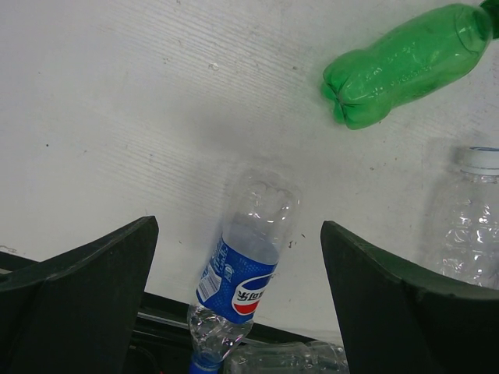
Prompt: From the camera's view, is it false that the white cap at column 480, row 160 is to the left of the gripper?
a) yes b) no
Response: a) yes

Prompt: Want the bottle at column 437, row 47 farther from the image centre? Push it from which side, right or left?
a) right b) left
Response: b) left

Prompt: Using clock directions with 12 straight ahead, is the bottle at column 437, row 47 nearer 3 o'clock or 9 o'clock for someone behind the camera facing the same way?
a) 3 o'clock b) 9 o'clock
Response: a) 3 o'clock

